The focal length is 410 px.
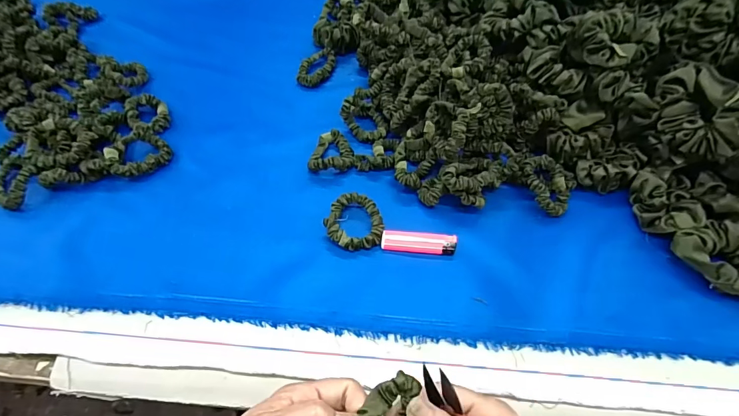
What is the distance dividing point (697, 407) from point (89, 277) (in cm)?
58.3

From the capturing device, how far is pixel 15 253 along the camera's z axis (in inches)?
17.01

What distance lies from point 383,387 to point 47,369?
321 millimetres

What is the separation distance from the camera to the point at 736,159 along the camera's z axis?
44.6cm

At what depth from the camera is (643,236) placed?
18.14 inches

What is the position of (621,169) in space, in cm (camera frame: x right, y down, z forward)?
(30.1, -4.7, 48.5)

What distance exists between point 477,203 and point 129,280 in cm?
37.9

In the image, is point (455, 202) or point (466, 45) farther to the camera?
point (466, 45)

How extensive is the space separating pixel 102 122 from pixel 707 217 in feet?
2.406

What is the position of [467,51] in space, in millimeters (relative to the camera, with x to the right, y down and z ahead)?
(128, -206, 533)

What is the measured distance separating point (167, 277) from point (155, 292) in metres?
0.019

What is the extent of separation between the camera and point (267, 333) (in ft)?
1.242

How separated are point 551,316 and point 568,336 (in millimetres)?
23

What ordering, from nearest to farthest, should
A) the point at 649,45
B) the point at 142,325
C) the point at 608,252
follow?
the point at 142,325 < the point at 608,252 < the point at 649,45

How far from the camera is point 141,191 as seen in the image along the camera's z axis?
0.491 metres

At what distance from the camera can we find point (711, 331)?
1.283ft

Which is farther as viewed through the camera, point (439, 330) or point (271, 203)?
point (271, 203)

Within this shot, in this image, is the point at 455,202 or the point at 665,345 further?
the point at 455,202

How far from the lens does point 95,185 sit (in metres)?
0.497

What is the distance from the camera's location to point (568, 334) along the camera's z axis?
38.8cm

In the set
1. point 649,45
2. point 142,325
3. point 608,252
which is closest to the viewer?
point 142,325

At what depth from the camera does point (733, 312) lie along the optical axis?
40.5 cm

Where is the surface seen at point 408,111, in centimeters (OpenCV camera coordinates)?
(4.9, -12.2, 51.0)
